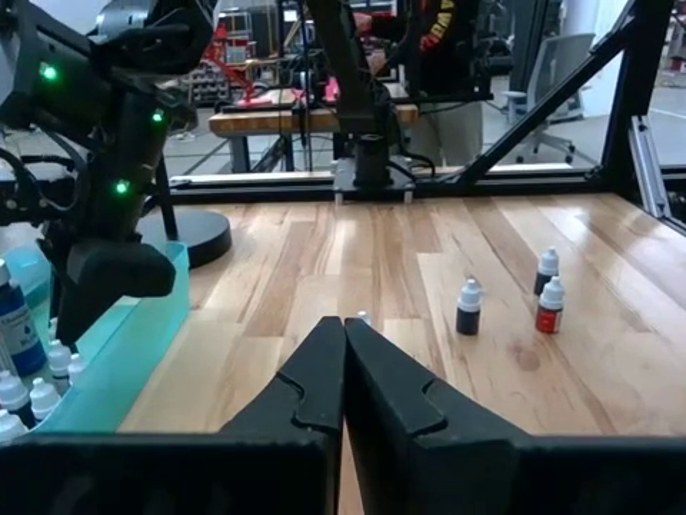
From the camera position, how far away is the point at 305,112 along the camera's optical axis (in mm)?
1742

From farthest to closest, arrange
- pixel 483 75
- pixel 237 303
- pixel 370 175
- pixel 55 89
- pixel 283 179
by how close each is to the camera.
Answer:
pixel 483 75 → pixel 283 179 → pixel 370 175 → pixel 237 303 → pixel 55 89

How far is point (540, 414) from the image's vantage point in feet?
1.05

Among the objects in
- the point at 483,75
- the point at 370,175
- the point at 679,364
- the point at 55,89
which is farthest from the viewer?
the point at 483,75

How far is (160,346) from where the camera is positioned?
382mm

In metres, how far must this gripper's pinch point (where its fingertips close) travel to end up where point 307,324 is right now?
0.32

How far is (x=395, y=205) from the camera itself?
28.36 inches

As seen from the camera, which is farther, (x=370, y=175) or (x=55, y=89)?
(x=370, y=175)

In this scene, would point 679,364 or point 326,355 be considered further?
point 679,364

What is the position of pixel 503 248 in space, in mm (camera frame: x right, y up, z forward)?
(190, 11, 568)

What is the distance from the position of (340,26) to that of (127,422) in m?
0.50

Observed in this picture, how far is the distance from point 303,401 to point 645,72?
31.43 inches

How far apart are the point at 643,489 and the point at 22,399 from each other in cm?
34.1

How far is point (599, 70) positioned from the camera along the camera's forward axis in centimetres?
69.0

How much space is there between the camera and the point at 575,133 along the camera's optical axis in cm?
369.0

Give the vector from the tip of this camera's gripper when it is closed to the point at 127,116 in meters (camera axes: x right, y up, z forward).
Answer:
(-0.145, 0.114, 0.188)

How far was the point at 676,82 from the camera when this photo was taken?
17.625 ft

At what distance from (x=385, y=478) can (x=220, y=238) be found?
1.740 feet

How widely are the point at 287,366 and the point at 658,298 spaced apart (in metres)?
0.49

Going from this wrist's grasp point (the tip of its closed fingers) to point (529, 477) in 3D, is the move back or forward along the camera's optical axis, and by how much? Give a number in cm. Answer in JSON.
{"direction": "back", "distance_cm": 7.3}

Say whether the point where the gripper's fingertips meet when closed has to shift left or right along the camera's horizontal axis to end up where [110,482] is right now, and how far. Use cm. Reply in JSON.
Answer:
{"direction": "left", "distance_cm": 1.9}

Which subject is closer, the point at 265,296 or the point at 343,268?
the point at 265,296

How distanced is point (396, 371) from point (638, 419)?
313 millimetres

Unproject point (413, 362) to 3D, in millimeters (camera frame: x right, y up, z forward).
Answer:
(12, -18, 81)

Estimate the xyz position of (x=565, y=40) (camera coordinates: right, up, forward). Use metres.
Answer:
(1.808, 1.771, 3.922)

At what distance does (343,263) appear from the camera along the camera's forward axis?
54.1 centimetres

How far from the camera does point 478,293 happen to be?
1.302 ft
